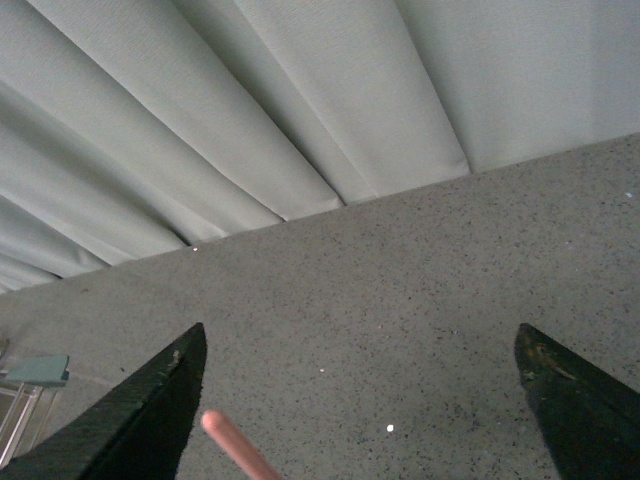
- How far from the camera would you say the surface at (5,268) is (centimeters)? A rough figure will do.
- 75 cm
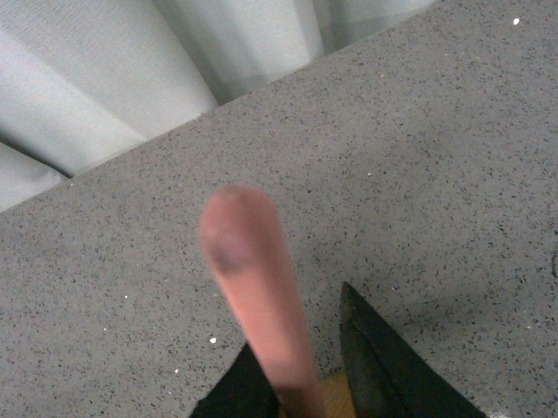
- How far from the camera would you say the surface at (70,278) is (centimeters)? A rough figure will do.
- 30 cm
